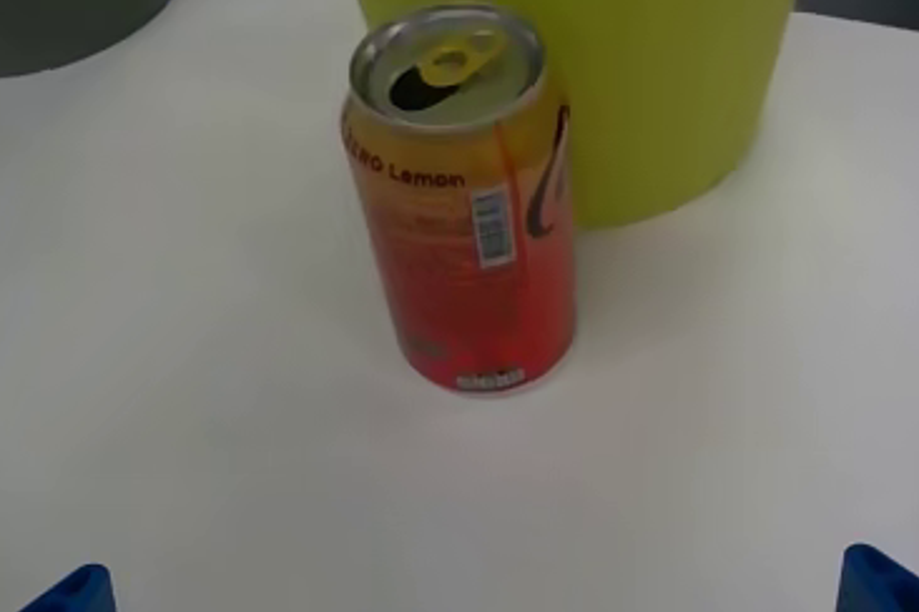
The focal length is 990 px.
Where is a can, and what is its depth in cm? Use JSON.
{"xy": [460, 204], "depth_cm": 26.2}
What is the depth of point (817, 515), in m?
0.297
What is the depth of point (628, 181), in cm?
36.3
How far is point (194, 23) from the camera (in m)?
0.504
